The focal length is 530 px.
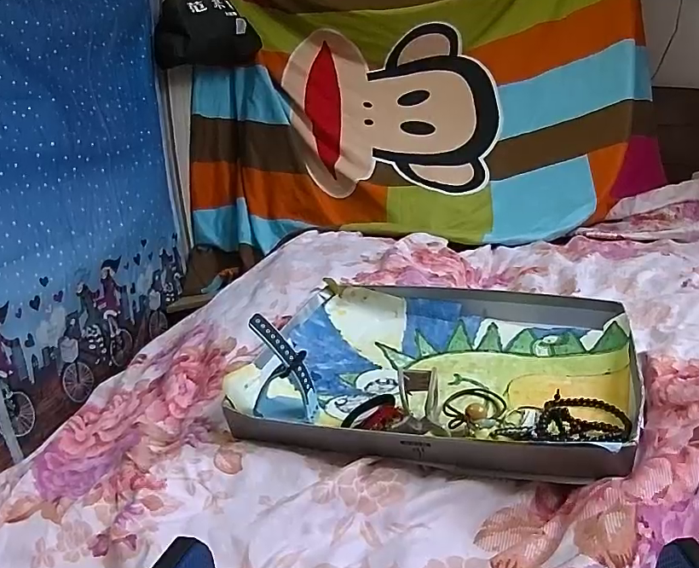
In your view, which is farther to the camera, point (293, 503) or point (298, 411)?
point (298, 411)

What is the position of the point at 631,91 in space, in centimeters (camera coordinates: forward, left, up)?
(133.1, -79.6, 61.7)

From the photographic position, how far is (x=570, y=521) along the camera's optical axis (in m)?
0.280

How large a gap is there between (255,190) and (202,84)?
44.6 cm

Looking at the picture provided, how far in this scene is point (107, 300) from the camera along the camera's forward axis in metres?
1.155

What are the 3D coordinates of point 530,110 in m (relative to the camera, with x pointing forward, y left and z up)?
(1.482, -0.526, 0.552)

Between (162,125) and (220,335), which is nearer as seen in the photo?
(220,335)

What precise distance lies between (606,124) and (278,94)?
3.251 feet

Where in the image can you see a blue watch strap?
(286, 350)

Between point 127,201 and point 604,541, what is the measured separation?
1.280 metres

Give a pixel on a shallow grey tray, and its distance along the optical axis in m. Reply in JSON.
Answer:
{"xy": [427, 446], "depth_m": 0.361}

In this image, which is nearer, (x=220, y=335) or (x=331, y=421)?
(x=331, y=421)

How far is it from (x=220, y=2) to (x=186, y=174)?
1.826ft

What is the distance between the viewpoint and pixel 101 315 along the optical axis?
1129 millimetres

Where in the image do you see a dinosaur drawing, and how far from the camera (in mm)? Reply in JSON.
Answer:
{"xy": [512, 355], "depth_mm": 493}

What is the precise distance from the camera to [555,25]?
4.896 ft

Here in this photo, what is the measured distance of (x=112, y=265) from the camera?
1174 mm

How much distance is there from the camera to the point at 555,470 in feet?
1.075

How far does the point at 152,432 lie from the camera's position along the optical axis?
18.40 inches

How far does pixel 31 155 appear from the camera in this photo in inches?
37.39
